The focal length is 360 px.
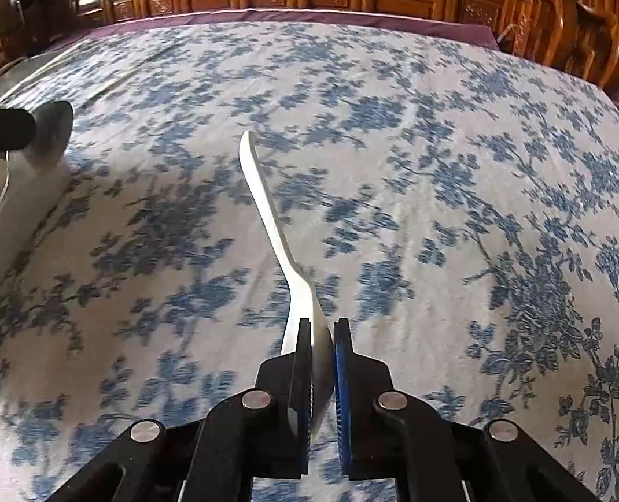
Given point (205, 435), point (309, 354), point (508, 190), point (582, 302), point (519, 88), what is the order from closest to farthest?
point (205, 435) → point (309, 354) → point (582, 302) → point (508, 190) → point (519, 88)

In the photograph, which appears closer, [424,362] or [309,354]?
[309,354]

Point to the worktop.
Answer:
[441,200]

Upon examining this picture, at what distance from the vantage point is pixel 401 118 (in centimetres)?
28.8

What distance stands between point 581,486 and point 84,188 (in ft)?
1.073

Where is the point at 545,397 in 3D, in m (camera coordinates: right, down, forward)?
(0.115, 0.073, 0.136)

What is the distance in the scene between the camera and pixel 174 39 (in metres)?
0.483

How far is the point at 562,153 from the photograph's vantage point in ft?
0.855

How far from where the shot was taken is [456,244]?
0.652ft

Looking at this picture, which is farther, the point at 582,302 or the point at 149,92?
the point at 149,92

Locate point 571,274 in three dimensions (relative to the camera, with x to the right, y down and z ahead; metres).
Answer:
(0.164, 0.016, 0.180)

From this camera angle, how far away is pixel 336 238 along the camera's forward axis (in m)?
0.205

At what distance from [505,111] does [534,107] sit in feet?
0.171

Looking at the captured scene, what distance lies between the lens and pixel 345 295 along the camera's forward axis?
18.0cm

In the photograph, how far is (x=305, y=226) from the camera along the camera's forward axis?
21.1cm

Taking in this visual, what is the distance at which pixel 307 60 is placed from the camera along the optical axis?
0.378m

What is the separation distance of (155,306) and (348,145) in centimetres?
17.7
